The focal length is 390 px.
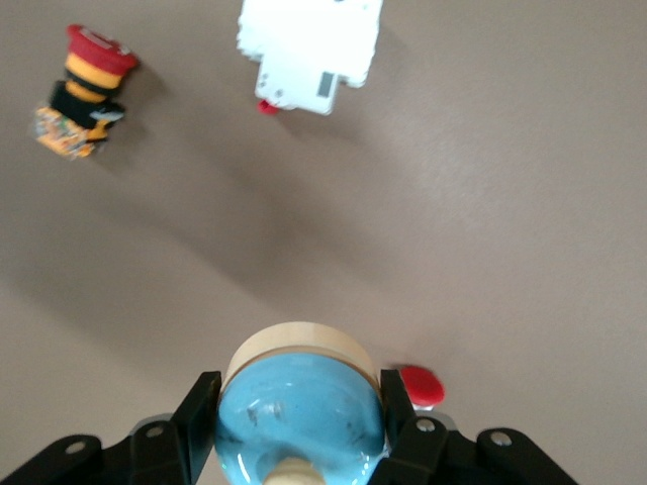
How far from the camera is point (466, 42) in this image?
245 millimetres

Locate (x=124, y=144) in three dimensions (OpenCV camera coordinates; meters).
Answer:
(-0.143, -0.071, 0.277)

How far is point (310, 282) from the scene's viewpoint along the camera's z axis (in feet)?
0.971

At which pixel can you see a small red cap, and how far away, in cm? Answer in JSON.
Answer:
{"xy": [422, 384], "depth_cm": 29.1}

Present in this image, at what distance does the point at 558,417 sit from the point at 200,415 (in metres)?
0.308

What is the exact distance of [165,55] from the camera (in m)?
0.259

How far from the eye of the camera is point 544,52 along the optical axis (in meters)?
0.244

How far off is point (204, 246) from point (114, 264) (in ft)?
0.247

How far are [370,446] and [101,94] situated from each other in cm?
25.7

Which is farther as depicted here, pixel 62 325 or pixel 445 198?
pixel 62 325

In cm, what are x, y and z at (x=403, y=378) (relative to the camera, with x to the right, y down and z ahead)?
(5.9, 10.2, 29.6)

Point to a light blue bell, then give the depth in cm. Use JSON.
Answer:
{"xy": [303, 429], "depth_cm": 11.5}

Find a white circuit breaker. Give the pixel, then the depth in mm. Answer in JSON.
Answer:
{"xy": [311, 49], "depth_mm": 221}

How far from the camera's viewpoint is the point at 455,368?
30.8 cm

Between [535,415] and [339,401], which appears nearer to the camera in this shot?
[339,401]

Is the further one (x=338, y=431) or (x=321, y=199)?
(x=321, y=199)

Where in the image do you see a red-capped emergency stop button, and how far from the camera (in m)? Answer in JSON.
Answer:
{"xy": [84, 94], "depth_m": 0.244}

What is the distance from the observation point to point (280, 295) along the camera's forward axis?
300 mm

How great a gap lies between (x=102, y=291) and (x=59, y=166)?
0.100 metres

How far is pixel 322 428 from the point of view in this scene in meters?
0.116

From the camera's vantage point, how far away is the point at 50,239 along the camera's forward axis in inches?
11.85
